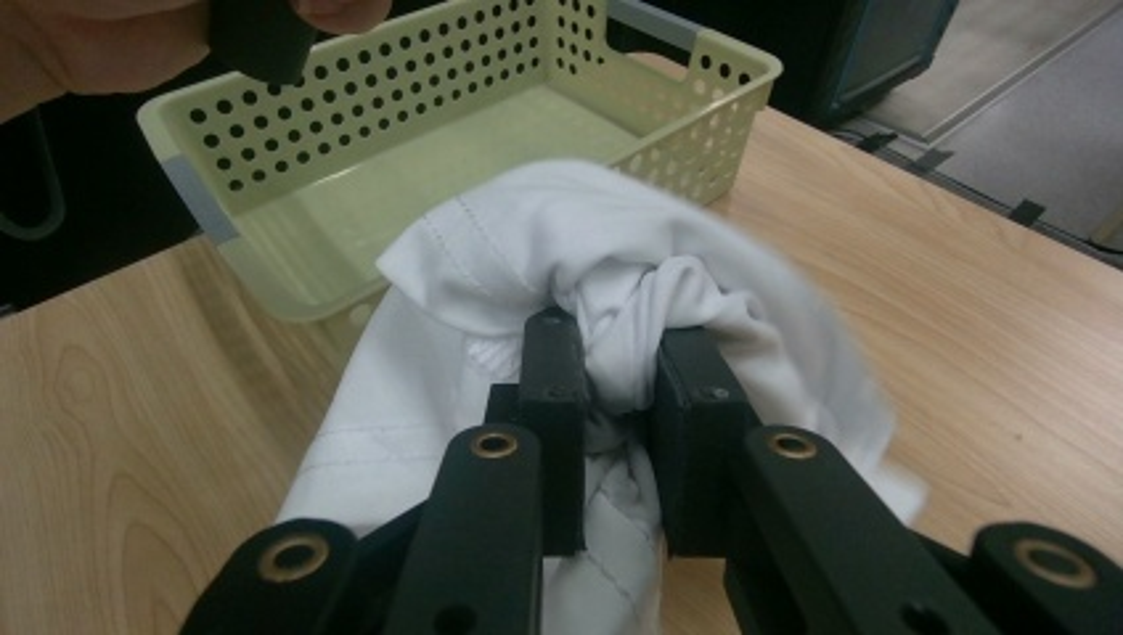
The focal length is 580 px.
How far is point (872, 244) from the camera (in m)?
0.341
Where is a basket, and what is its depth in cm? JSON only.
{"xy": [438, 80], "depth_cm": 40.8}
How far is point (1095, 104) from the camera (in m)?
1.683
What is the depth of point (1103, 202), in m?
1.394
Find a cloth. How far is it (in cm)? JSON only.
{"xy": [597, 279], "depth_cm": 10.1}
